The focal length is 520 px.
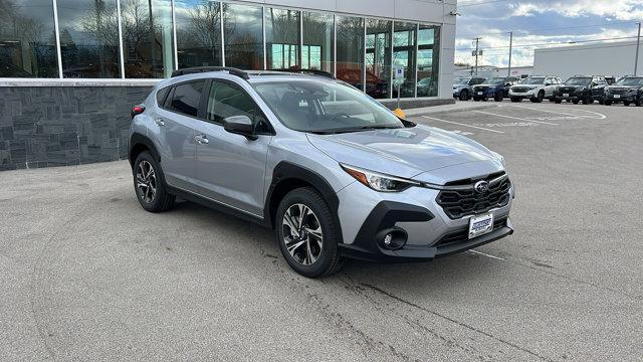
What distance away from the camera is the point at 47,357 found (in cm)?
318

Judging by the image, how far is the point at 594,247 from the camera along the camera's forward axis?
204 inches

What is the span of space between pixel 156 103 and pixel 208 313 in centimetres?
353

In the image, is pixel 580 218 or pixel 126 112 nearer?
pixel 580 218

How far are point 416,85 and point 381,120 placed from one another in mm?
16602

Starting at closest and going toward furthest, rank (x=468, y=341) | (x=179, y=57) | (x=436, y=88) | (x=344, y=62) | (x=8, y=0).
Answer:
(x=468, y=341) < (x=8, y=0) < (x=179, y=57) < (x=344, y=62) < (x=436, y=88)

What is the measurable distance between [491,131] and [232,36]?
810 centimetres

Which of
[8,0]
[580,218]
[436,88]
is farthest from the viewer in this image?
[436,88]

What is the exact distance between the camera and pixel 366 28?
1884cm

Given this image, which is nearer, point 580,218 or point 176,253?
point 176,253

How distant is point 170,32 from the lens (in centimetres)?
1360

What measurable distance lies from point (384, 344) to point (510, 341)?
814mm

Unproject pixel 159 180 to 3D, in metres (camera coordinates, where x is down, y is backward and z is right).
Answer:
(-0.01, -6.24, -1.93)

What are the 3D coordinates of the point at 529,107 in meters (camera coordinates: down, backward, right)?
(-3.66, -25.92, 10.32)

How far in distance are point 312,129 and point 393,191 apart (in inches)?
46.3

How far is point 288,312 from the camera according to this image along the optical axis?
3.79 m

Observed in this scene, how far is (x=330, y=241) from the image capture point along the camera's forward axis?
4035 mm

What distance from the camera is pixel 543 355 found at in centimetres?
319

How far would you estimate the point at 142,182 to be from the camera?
21.8 ft

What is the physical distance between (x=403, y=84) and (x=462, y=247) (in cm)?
1748

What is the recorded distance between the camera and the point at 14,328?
3.54 meters

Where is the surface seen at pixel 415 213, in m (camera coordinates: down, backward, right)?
(0.23, -3.74, 0.67)

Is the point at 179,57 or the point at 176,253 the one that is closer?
the point at 176,253
